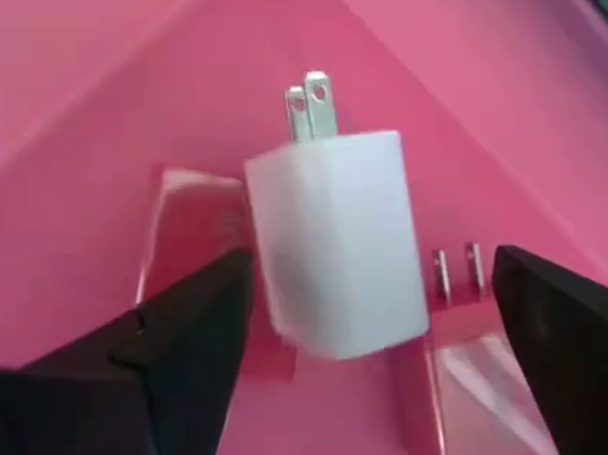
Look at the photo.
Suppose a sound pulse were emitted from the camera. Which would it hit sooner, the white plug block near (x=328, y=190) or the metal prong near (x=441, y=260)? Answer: The white plug block
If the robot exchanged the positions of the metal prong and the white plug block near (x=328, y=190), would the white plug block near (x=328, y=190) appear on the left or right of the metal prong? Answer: Right
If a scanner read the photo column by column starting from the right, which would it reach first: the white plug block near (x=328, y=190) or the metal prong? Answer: The metal prong
